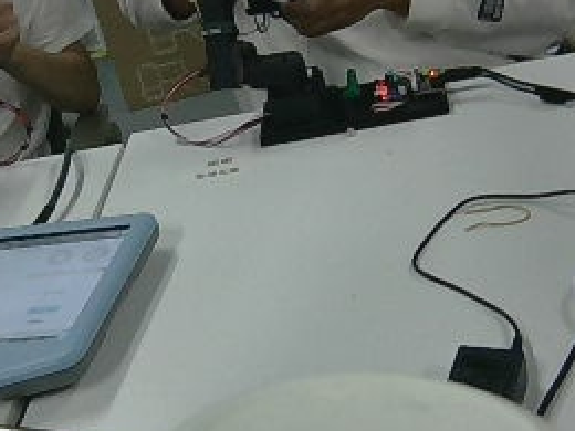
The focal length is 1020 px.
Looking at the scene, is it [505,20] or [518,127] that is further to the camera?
[505,20]

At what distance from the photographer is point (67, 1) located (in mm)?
1485

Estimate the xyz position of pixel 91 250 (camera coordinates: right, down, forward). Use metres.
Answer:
(-0.171, 0.031, 0.894)

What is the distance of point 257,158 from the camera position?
1034mm

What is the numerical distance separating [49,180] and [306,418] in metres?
0.994

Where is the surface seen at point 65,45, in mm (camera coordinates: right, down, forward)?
(-320, -245, 1467)

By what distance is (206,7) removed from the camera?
3.521 ft

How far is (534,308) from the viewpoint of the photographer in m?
0.748

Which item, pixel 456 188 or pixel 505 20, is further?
pixel 505 20

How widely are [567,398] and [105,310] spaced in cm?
35.8

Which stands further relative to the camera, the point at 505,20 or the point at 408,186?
the point at 505,20

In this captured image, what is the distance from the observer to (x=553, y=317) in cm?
73.6

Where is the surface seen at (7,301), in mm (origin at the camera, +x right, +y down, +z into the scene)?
(-234, 72, 857)

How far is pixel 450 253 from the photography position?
828 mm

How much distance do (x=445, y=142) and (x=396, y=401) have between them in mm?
860

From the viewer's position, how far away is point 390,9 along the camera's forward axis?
128.2 centimetres

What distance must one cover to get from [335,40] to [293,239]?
1.689 ft

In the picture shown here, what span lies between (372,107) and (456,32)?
32.7 cm

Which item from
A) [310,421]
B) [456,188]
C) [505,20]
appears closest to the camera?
[310,421]

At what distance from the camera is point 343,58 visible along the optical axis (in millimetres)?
1350

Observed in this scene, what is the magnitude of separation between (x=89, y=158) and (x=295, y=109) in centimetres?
23.9

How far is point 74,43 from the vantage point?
4.862 feet

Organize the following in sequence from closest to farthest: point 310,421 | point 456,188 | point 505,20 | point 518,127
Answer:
point 310,421, point 456,188, point 518,127, point 505,20
